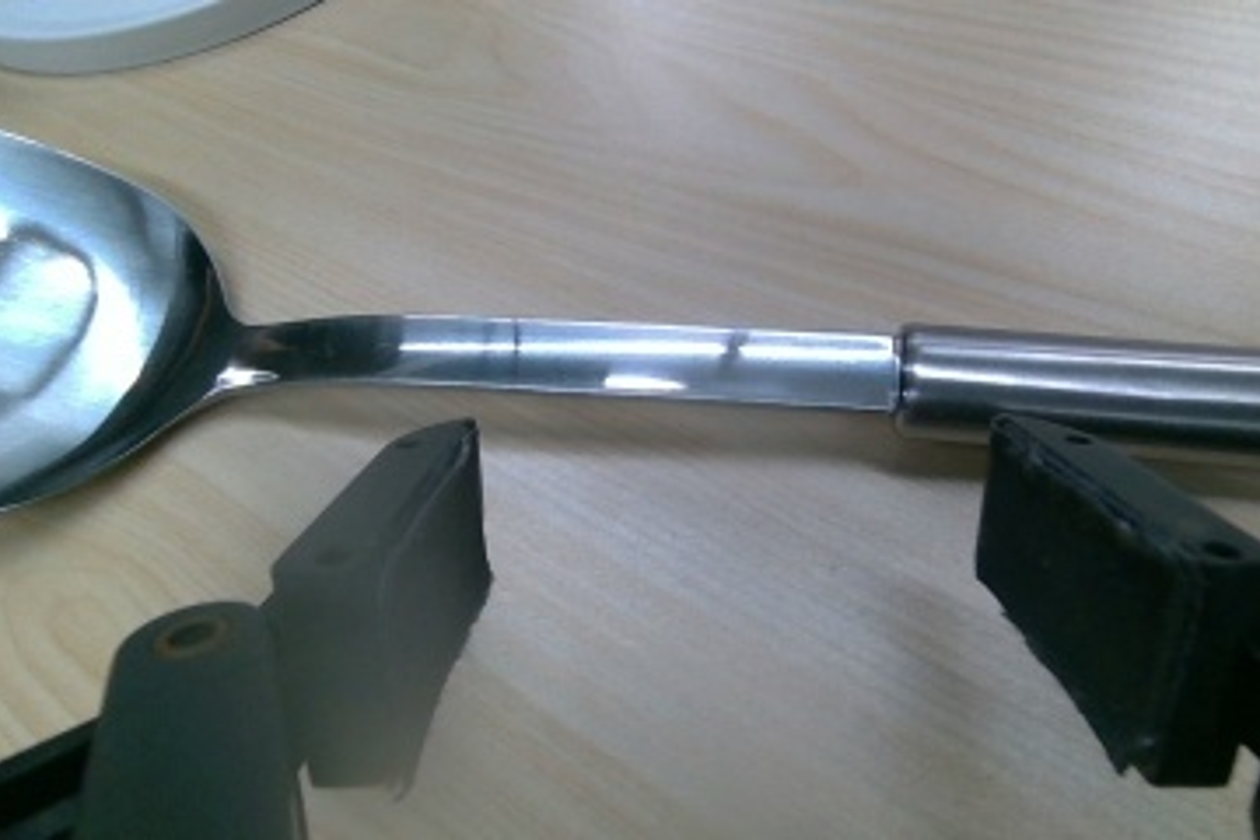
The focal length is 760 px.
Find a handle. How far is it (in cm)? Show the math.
Position in the image: (1153, 393)
Edges: (1151, 442), (1156, 345)
Size in pixels = √((1156 − 1151)² + (442 − 345)²) = 97 px
Real size ≈ 1.7 cm
Depth = focal length × real size ÷ size in pixels = 760 × 1.7 ÷ 97 = 13.3 cm
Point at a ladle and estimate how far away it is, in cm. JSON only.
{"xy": [85, 341], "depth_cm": 17.8}
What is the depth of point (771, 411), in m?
0.15
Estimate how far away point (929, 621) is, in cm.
12.7
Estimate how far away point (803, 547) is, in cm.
13.5
